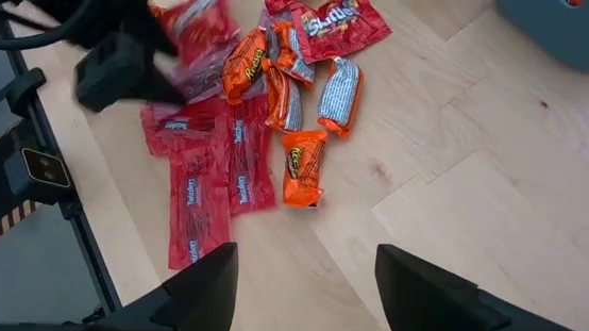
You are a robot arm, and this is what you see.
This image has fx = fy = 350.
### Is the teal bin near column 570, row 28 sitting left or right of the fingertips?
Right, no doubt.

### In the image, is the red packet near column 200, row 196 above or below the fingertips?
The red packet near column 200, row 196 appears above the fingertips in the image.

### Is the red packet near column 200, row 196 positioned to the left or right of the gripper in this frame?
That's left.

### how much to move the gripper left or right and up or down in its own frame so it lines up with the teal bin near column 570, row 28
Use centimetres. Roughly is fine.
To line the gripper up with the teal bin near column 570, row 28 in its own frame, it should move 19 centimetres right and 8 centimetres up.

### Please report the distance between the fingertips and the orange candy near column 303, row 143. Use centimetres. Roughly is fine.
19 centimetres, roughly.

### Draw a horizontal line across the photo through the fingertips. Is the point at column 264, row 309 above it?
No.

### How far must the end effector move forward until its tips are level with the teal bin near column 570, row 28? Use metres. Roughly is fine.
0.16 metres in the pointing direction.

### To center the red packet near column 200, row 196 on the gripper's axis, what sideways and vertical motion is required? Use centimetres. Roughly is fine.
Move the gripper 8 centimetres left and 6 centimetres down.

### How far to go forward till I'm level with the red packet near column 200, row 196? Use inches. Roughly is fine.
8 inches along the approach axis.

